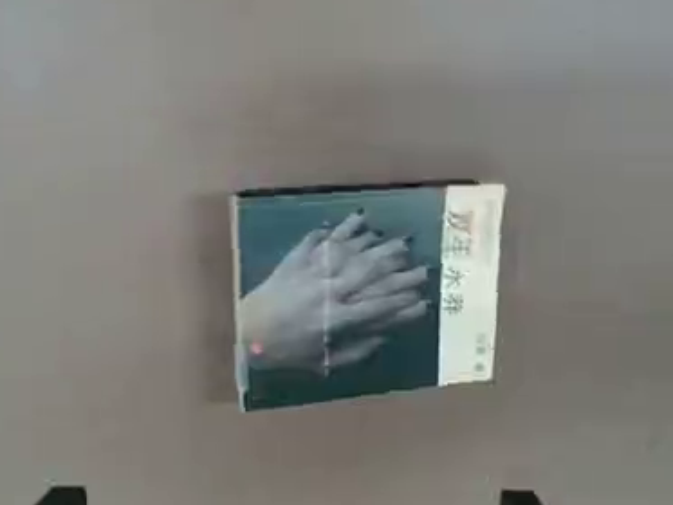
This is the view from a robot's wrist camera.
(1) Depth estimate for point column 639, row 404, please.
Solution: 63.8 cm
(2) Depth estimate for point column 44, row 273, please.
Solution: 49.4 cm
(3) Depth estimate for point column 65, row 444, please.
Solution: 52.8 cm
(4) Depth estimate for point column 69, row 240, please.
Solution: 49.3 cm
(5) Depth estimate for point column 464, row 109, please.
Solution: 53.6 cm
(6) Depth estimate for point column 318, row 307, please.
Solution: 51.8 cm
